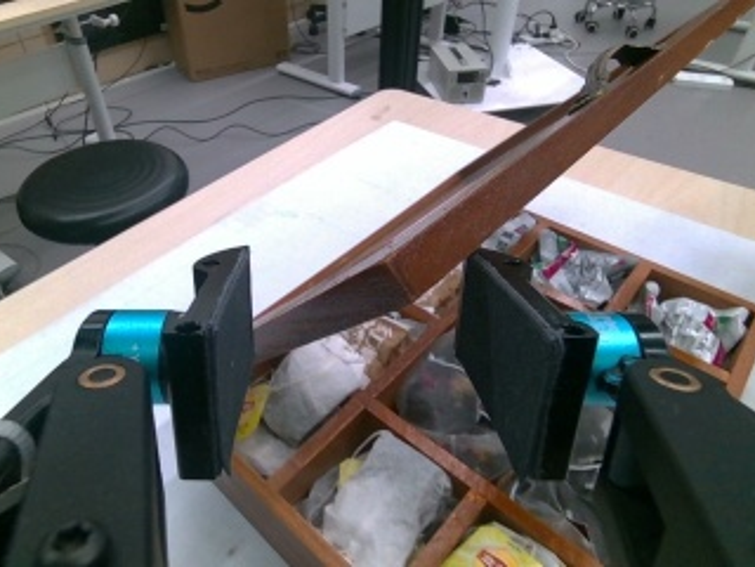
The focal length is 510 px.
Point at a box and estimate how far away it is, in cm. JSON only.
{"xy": [225, 31], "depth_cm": 235.1}
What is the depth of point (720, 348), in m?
0.26
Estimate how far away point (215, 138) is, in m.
2.02
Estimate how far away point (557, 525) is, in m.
0.20
